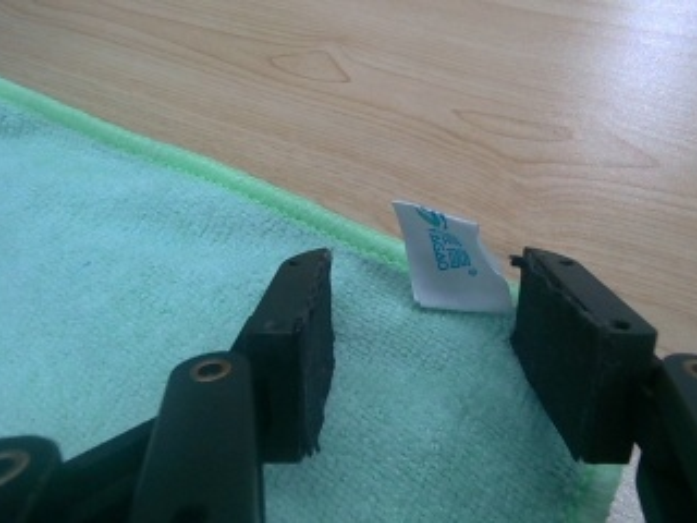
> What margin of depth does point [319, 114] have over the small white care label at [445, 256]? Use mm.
64
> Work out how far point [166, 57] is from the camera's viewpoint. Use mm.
174
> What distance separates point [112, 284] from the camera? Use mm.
103
